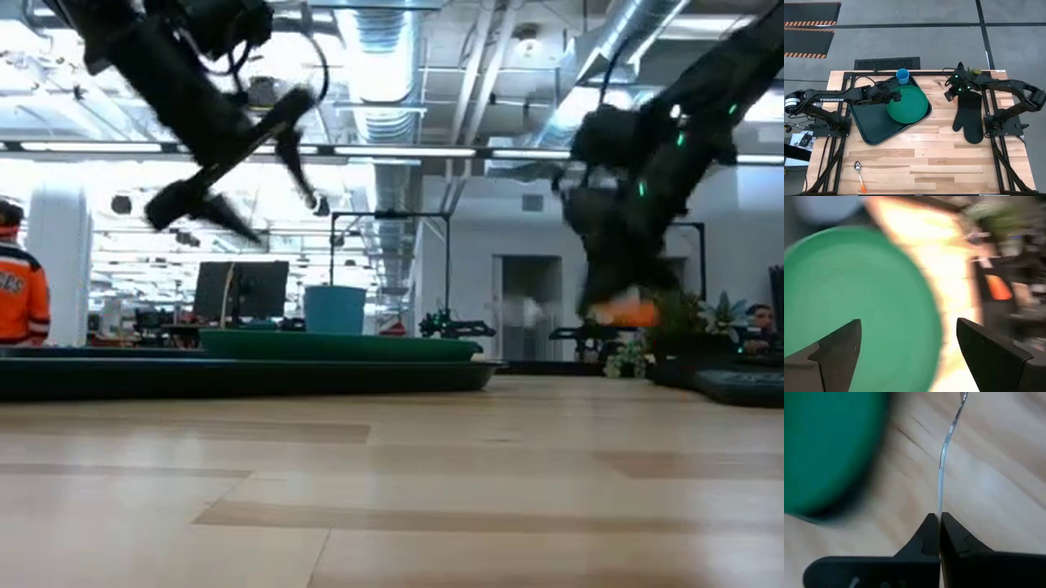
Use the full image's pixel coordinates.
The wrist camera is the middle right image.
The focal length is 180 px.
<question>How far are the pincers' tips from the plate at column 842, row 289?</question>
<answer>143 mm</answer>
